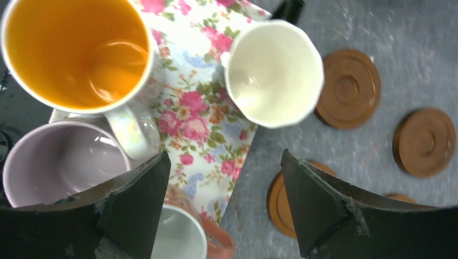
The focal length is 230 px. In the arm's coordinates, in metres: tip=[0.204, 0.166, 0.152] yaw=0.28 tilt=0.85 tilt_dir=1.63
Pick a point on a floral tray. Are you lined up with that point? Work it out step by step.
Floral tray: pixel (207, 131)
Where the gripper would land if lowered vertically: (199, 136)
Error right in the picture ≈ 0.011 m
Error up in the picture ≈ 0.005 m
Picture right, in the arm's axes = (cos(yaw), sin(yaw)) = (cos(0.28), sin(0.28)) = (0.961, 0.276)
Picture up, in the arm's axes = (-sin(yaw), cos(yaw)) = (-0.276, 0.961)
Move = error right × picture right + error up × picture up = 0.011 × (0.961, 0.276) + 0.005 × (-0.276, 0.961) = (0.009, 0.008) m
Goal = tip + move = (0.204, 0.166) + (0.009, 0.008) = (0.213, 0.174) m
Distance to move = √(0.009² + 0.008²) = 0.012 m
Lined up (within 0.02 m)? 0.012 < 0.02, so yes
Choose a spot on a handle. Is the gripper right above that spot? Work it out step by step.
Handle: pixel (221, 237)
Where the gripper would land if lowered vertically: (199, 136)
Error right in the picture ≈ 0.018 m
Error up in the picture ≈ -0.105 m
Picture right, in the arm's axes = (cos(yaw), sin(yaw)) = (cos(0.28), sin(0.28)) = (0.961, 0.276)
Picture up, in the arm's axes = (-sin(yaw), cos(yaw)) = (-0.276, 0.961)
Move = error right × picture right + error up × picture up = 0.018 × (0.961, 0.276) + (-0.105) × (-0.276, 0.961) = (0.046, -0.096) m
Goal = tip + move = (0.204, 0.166) + (0.046, -0.096) = (0.250, 0.070) m
Distance to move = √(0.046² + (-0.096)²) = 0.106 m
Lined up (within 0.02 m)? 0.106 ≥ 0.02, so no
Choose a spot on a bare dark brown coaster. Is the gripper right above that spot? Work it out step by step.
Bare dark brown coaster: pixel (349, 100)
Where the gripper would land if lowered vertically: (199, 136)
Error right in the picture ≈ 0.208 m
Error up in the picture ≈ 0.047 m
Picture right, in the arm's axes = (cos(yaw), sin(yaw)) = (cos(0.28), sin(0.28)) = (0.961, 0.276)
Picture up, in the arm's axes = (-sin(yaw), cos(yaw)) = (-0.276, 0.961)
Move = error right × picture right + error up × picture up = 0.208 × (0.961, 0.276) + 0.047 × (-0.276, 0.961) = (0.187, 0.103) m
Goal = tip + move = (0.204, 0.166) + (0.187, 0.103) = (0.391, 0.269) m
Distance to move = √(0.187² + 0.103²) = 0.213 m
Lined up (within 0.02 m)? 0.213 ≥ 0.02, so no
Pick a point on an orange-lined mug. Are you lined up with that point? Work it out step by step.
Orange-lined mug: pixel (80, 46)
Where the gripper would land if lowered vertically: (199, 136)
Error right in the picture ≈ -0.114 m
Error up in the picture ≈ 0.089 m
Picture right, in the arm's axes = (cos(yaw), sin(yaw)) = (cos(0.28), sin(0.28)) = (0.961, 0.276)
Picture up, in the arm's axes = (-sin(yaw), cos(yaw)) = (-0.276, 0.961)
Move = error right × picture right + error up × picture up = -0.114 × (0.961, 0.276) + 0.089 × (-0.276, 0.961) = (-0.134, 0.054) m
Goal = tip + move = (0.204, 0.166) + (-0.134, 0.054) = (0.070, 0.220) m
Distance to move = √((-0.134)² + 0.054²) = 0.144 m
Lined up (within 0.02 m)? 0.144 ≥ 0.02, so no
